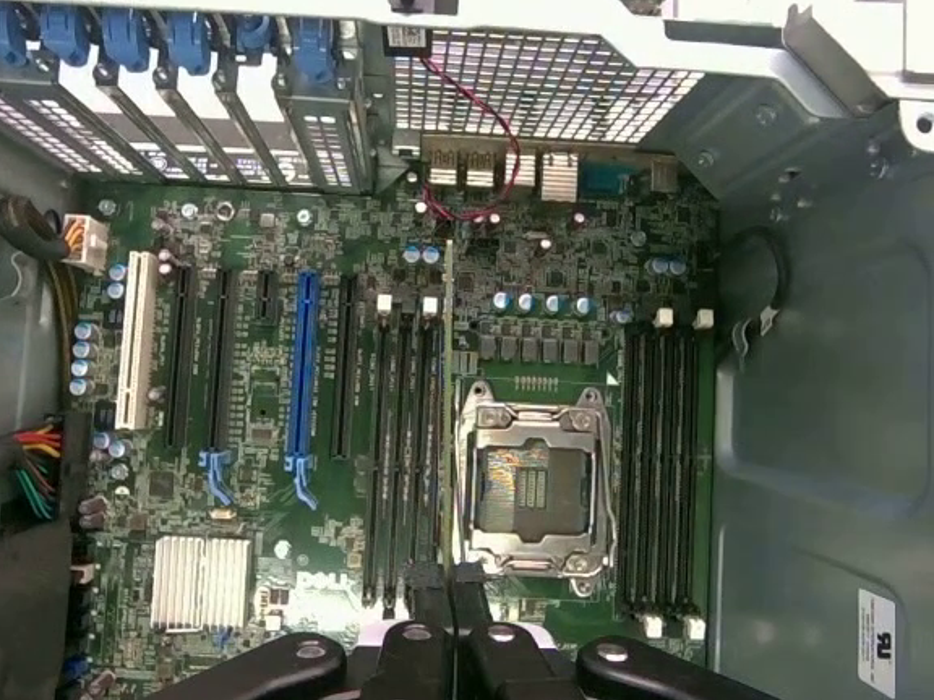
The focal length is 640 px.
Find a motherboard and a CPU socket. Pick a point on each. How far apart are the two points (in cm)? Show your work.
Motherboard: pixel (341, 392), depth ≈ 31.3 cm
CPU socket: pixel (535, 514), depth ≈ 31.2 cm
Gap in the image plane ≈ 11.2 cm
Depth gap = 31.3 - 31.2 = 0.1 cm
Total distance = √(gap in the image plane² + depth gap²) = √(11.2² + 0.1²) = 11.2 cm
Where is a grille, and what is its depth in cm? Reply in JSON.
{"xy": [561, 86], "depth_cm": 24.0}
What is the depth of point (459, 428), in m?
0.32
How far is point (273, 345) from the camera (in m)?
0.32
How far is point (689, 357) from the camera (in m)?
0.32
